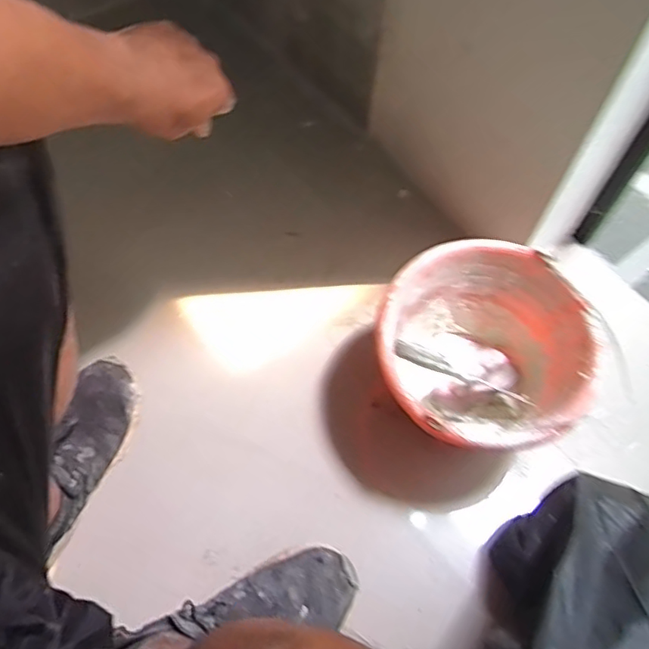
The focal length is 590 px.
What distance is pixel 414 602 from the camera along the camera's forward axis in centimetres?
65.4

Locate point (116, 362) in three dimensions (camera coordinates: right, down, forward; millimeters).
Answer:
(-259, 48, 730)

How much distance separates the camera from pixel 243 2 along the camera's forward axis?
1055mm

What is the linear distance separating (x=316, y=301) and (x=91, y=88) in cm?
50.4

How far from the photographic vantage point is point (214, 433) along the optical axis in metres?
0.736

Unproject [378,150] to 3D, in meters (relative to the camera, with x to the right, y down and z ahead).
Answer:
(0.090, -0.289, 0.976)

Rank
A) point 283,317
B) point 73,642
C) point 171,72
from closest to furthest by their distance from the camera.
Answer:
point 73,642, point 171,72, point 283,317

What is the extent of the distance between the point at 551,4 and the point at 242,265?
50.0cm

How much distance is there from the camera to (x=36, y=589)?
1.259ft

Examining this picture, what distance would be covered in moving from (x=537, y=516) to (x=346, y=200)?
53.0 centimetres

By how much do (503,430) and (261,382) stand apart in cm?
31.6

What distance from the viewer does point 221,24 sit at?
3.572 feet

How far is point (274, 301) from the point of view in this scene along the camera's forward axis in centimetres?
83.3

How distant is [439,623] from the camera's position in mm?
619

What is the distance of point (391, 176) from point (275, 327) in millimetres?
329

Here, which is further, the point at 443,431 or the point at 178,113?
the point at 443,431

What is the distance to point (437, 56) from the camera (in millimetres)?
738

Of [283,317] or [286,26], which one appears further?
[286,26]

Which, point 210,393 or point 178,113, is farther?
point 210,393

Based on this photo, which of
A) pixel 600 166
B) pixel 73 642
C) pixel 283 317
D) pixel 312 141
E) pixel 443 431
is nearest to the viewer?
pixel 73 642

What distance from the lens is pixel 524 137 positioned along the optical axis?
0.697 meters

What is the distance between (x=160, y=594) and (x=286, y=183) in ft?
1.959

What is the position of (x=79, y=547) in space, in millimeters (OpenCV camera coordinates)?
(-282, 257, 675)
